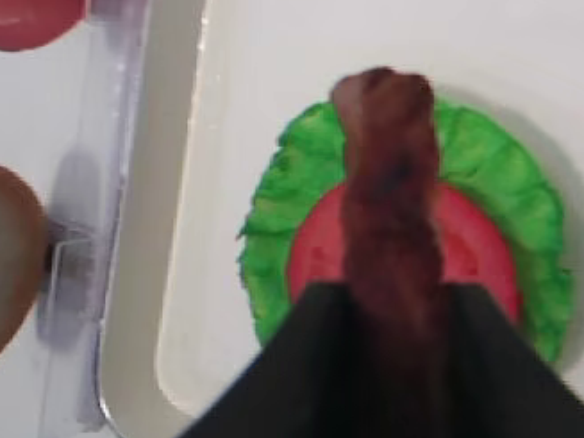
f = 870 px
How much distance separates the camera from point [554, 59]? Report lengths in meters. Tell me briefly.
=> In this image, the depth of point [554, 59] is roughly 0.278 m.
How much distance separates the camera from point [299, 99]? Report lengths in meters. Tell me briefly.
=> In this image, the depth of point [299, 99] is roughly 0.335 m.
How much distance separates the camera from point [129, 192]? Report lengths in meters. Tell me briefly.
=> In this image, the depth of point [129, 192] is roughly 0.357 m.
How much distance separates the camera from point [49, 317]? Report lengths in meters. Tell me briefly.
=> In this image, the depth of point [49, 317] is roughly 0.375 m.
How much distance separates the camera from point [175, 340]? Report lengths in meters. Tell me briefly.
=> In this image, the depth of point [175, 340] is roughly 0.383 m.
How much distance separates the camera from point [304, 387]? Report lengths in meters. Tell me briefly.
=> In this image, the depth of point [304, 387] is roughly 0.090 m.
